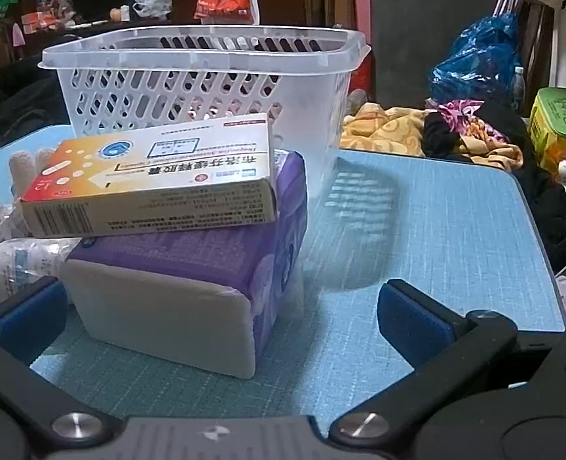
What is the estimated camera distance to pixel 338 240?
1.273 feet

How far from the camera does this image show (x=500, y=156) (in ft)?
3.68

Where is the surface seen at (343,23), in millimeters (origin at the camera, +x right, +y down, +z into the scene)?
(363, -1149, 2574)

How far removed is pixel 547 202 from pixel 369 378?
2.944ft

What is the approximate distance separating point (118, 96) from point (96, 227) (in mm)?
228

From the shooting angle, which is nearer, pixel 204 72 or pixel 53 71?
pixel 204 72

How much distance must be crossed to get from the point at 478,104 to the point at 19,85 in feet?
4.87

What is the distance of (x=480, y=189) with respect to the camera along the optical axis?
0.47m

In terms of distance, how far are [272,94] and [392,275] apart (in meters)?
0.16

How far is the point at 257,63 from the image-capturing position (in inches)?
12.99

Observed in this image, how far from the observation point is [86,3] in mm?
2800

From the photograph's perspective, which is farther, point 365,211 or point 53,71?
point 53,71

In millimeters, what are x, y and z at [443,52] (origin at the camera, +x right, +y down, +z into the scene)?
(927, -965, 2519)

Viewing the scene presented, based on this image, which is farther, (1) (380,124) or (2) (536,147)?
(1) (380,124)

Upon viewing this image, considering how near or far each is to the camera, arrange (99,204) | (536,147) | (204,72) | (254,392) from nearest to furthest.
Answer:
(99,204) < (254,392) < (204,72) < (536,147)

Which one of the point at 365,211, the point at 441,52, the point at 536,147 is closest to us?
the point at 365,211

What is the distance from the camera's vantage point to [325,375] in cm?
26.5

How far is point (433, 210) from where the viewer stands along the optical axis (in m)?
0.43

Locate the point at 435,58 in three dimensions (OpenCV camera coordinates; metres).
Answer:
(0.882, -0.933, 2.544)

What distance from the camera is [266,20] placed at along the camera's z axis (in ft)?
7.89

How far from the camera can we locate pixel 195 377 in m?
0.26

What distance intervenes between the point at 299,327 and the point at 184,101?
0.18 metres

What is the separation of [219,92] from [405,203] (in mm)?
207
